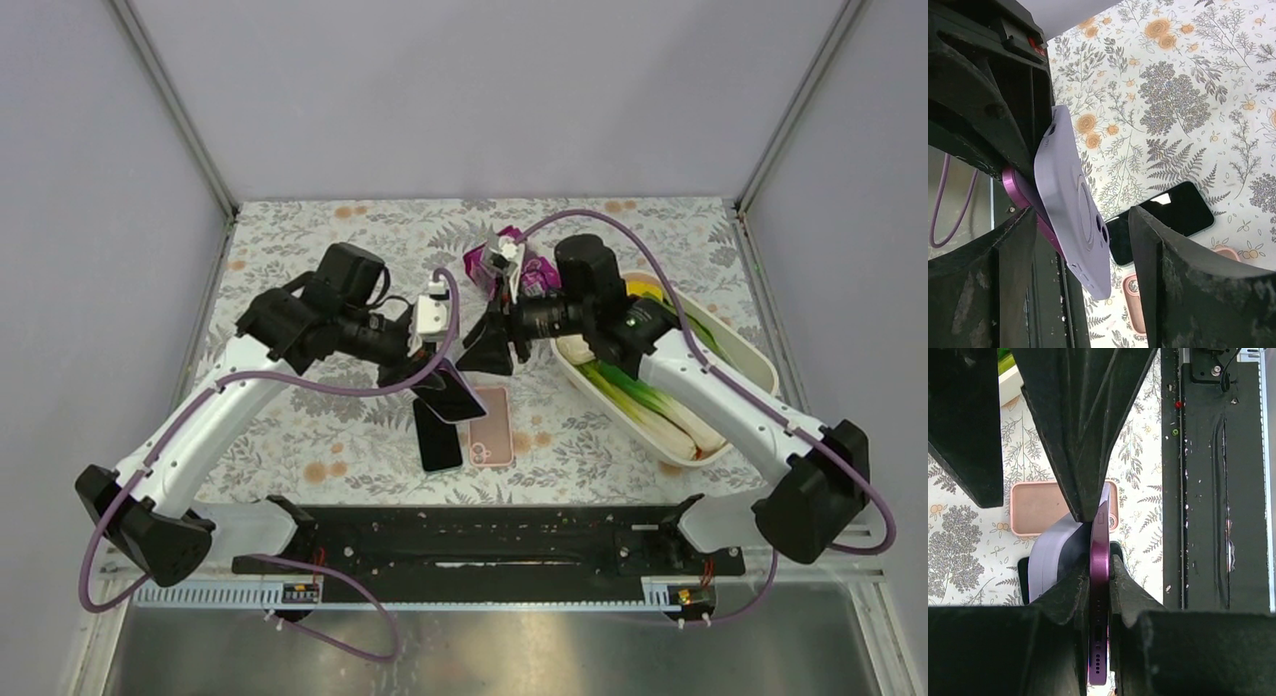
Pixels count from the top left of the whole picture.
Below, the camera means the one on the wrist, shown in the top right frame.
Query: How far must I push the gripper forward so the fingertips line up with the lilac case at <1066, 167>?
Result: 1.1 in.
